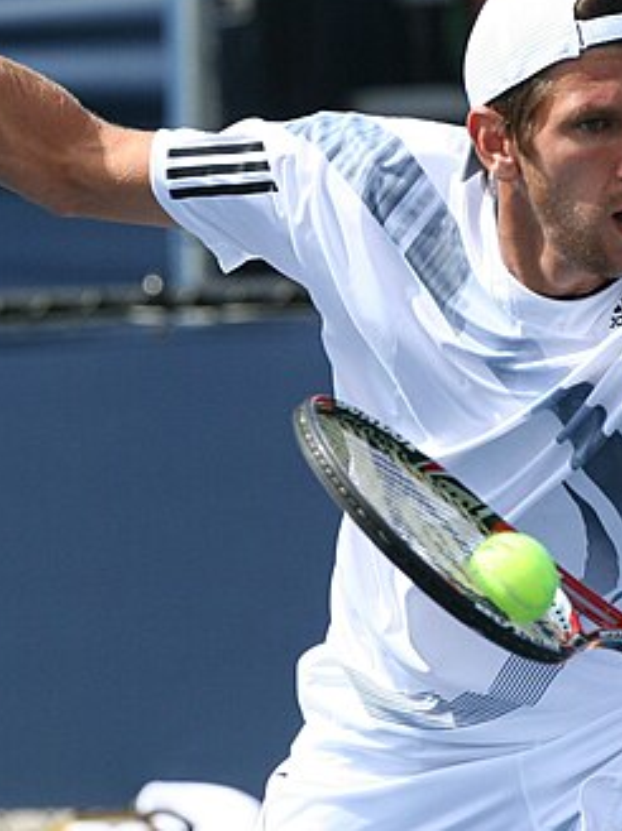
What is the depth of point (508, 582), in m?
7.03
